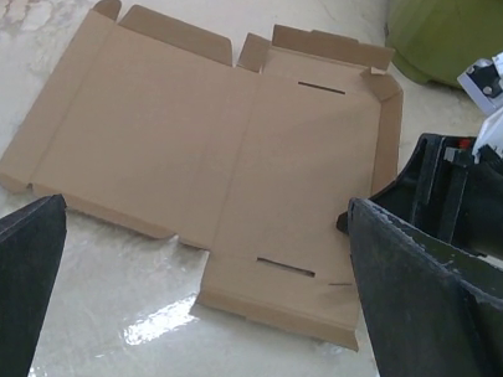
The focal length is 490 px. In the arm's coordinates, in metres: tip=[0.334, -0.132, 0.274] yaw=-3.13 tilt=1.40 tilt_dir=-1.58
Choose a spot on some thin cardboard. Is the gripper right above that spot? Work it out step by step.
Thin cardboard: pixel (164, 141)
Spot straight below the gripper: (161, 337)
Gap right in the image ≈ -0.010 m
Gap up in the image ≈ 0.170 m
Image right, in the arm's axes = (cos(yaw), sin(yaw)) = (cos(-3.13), sin(-3.13)) = (-1.000, -0.012)
Image up, in the arm's axes = (-sin(yaw), cos(yaw)) = (0.012, -1.000)
Move = gap right × image right + gap up × image up = -0.010 × (-1.000, -0.012) + 0.170 × (0.012, -1.000) = (0.012, -0.170) m
Goal = tip + move = (0.334, -0.132) + (0.012, -0.170) = (0.346, -0.302) m
Distance to move = √(0.012² + (-0.170)²) = 0.170 m
Lined up (within 0.02 m)? 0.170 ≥ 0.02, so no
